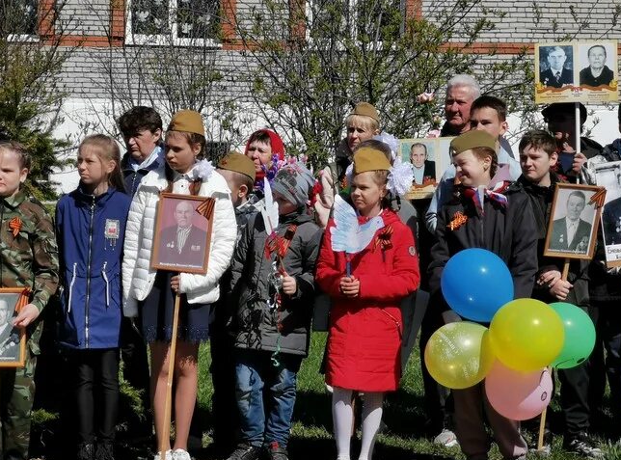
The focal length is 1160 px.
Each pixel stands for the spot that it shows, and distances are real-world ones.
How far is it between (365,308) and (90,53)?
10638mm

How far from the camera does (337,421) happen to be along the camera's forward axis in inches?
255

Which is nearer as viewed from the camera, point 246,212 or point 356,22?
point 246,212

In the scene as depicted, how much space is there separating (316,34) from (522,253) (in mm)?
5074

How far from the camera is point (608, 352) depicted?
288 inches

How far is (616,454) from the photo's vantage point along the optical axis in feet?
20.8

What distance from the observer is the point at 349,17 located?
1102 centimetres

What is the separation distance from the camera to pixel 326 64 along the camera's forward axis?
10953 millimetres

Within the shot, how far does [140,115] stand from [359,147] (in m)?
1.49

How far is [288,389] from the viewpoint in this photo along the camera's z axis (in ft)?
22.6

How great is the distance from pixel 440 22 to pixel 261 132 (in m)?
5.74

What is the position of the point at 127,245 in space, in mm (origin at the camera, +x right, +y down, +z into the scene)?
(-1043, 88, 6607)

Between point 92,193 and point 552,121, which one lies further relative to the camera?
point 552,121

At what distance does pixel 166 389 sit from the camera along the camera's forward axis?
658 centimetres

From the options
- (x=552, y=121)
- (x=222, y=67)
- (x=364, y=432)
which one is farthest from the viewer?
(x=222, y=67)

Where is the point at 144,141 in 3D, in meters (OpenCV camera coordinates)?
(-1.07, -0.57, 7.46)

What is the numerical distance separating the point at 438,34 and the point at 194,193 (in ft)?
15.9

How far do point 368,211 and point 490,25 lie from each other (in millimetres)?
5291

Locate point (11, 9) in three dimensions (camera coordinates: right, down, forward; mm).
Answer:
(-3885, -2865, 14985)

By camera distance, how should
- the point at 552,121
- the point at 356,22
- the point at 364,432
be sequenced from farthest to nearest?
the point at 356,22
the point at 552,121
the point at 364,432

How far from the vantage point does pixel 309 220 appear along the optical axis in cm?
697

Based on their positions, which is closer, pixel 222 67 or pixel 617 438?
pixel 617 438

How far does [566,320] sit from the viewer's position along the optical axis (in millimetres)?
6231
